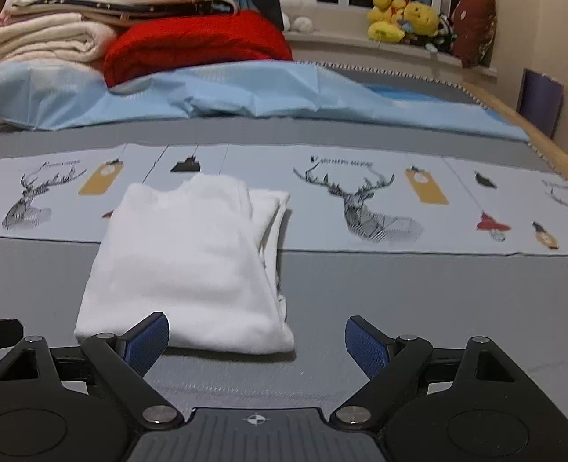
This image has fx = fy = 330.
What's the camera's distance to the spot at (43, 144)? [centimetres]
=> The depth is 69.7 centimetres.
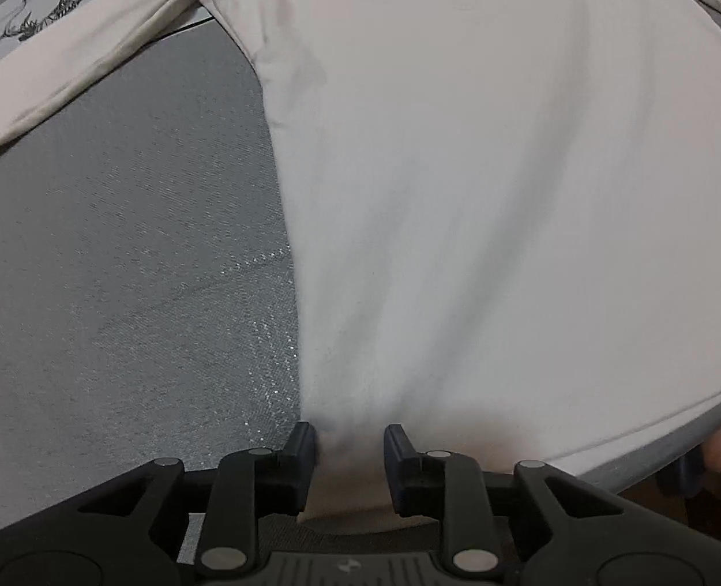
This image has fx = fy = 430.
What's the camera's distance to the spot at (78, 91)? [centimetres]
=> The depth is 23.3 centimetres.
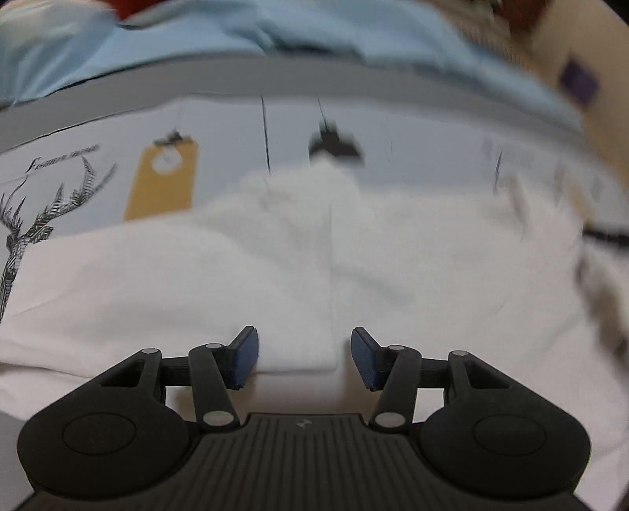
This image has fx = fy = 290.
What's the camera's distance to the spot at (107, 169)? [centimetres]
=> The depth is 24.0 centimetres.
